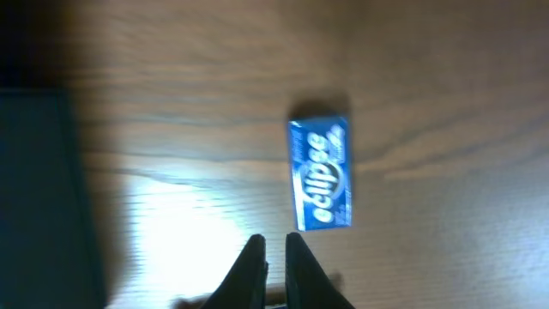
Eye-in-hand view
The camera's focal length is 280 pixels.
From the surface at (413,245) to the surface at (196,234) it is 7in.
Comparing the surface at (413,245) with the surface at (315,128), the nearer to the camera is the surface at (315,128).
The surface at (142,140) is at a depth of 8in.
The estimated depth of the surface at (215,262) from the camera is 9in.
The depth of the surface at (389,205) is 8in.
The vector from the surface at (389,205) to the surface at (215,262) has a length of 6in.
